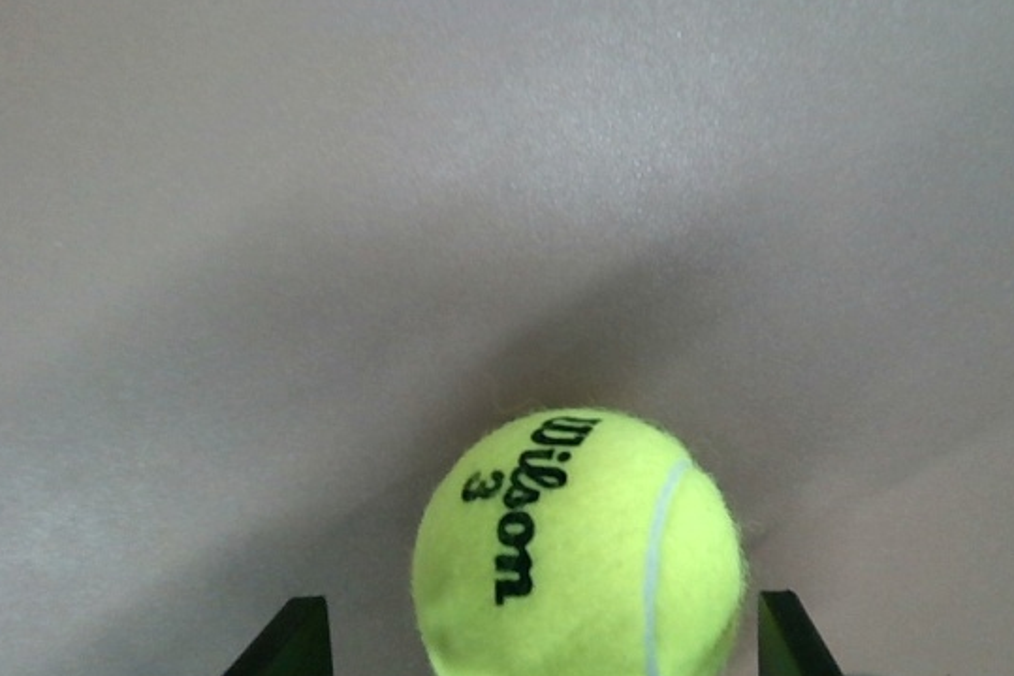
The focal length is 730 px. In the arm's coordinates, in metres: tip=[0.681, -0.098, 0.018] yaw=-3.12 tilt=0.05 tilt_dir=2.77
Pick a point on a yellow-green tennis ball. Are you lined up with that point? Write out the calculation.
Yellow-green tennis ball: pixel (578, 560)
Where the gripper would land: (545, 607)
Gap right in the picture ≈ 0.007 m
Gap up in the picture ≈ 0.026 m
Picture right, in the arm's axes = (cos(yaw), sin(yaw)) = (cos(-3.12), sin(-3.12)) = (-1.000, -0.022)
Picture up, in the arm's axes = (-sin(yaw), cos(yaw)) = (0.022, -1.000)
Move = gap right × picture right + gap up × picture up = 0.007 × (-1.000, -0.022) + 0.026 × (0.022, -1.000) = (-0.006, -0.026) m
New position = tip + move = (0.681, -0.098) + (-0.006, -0.026) = (0.675, -0.124) m
Length of the move = √((-0.006)² + (-0.026)²) = 0.027 m
Lined up (within 0.02 m)? 0.027 ≥ 0.02, so no
